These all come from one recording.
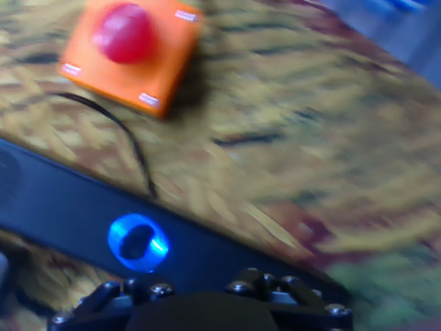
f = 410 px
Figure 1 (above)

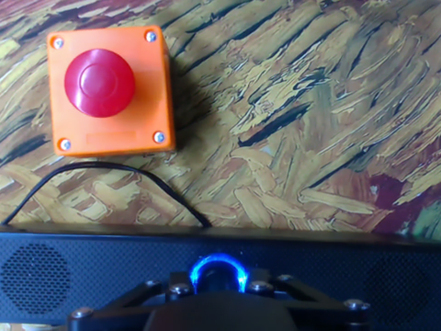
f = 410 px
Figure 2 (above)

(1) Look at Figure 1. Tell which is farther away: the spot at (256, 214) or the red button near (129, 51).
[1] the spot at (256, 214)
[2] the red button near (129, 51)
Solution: [1] the spot at (256, 214)
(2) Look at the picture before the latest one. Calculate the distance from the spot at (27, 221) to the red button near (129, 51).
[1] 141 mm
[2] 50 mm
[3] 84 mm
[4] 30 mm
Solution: [1] 141 mm
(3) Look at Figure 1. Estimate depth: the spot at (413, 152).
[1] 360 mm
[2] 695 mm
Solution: [1] 360 mm
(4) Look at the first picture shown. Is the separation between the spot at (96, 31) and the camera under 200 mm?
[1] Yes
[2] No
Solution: [2] No
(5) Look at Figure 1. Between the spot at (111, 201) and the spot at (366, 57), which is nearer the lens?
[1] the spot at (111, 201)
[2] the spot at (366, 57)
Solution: [1] the spot at (111, 201)
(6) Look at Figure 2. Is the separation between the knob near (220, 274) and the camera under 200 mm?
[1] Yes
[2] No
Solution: [2] No
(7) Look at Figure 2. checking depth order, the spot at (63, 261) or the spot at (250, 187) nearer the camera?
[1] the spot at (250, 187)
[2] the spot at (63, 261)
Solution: [2] the spot at (63, 261)
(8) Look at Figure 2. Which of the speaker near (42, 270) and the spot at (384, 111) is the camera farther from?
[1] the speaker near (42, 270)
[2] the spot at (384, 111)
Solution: [2] the spot at (384, 111)
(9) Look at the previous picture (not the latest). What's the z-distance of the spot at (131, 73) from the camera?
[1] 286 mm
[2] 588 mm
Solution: [1] 286 mm
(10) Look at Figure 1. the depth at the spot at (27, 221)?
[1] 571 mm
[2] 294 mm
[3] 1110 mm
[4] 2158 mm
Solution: [2] 294 mm
